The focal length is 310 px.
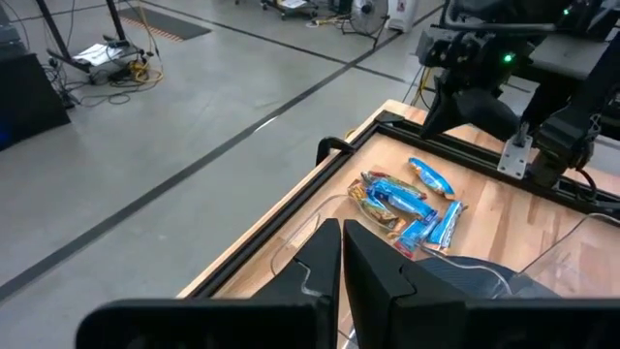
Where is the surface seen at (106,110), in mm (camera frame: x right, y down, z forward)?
(-1582, -517, 2378)

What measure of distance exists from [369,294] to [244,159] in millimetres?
1990

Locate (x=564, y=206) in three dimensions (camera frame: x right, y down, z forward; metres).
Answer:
(0.499, 0.056, 0.616)

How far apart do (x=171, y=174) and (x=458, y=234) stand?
1727 millimetres

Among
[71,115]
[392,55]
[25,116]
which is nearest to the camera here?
[25,116]

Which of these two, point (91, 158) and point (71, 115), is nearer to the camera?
point (91, 158)

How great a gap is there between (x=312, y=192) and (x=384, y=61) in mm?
3048

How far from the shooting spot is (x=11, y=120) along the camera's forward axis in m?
1.995

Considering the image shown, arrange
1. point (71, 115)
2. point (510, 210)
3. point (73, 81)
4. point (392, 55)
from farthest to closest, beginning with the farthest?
point (392, 55), point (73, 81), point (71, 115), point (510, 210)

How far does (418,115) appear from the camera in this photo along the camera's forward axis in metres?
0.837

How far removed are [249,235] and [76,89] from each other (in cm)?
291.3

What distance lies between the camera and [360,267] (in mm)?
78

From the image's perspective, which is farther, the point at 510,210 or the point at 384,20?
the point at 384,20

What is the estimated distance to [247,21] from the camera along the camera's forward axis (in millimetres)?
4069

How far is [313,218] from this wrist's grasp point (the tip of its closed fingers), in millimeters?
457

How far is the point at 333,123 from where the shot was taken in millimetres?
2355

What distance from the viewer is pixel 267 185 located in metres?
1.829

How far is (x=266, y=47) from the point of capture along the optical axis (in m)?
3.445

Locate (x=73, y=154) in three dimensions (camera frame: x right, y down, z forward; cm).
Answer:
(-152.4, -14.6, 197.3)

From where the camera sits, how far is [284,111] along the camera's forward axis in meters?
2.470

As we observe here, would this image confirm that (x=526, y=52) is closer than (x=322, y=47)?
Yes

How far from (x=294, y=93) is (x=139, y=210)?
5.137 feet

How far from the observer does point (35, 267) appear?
4.537 ft

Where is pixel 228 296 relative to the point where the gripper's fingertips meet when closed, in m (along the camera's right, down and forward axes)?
(-0.131, 0.151, 0.338)

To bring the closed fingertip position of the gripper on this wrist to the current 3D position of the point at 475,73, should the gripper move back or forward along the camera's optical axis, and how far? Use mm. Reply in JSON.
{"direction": "forward", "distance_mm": 235}

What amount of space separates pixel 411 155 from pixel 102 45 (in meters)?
3.290

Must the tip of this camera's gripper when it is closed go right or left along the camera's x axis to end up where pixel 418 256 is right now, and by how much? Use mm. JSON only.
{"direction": "right", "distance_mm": 164}
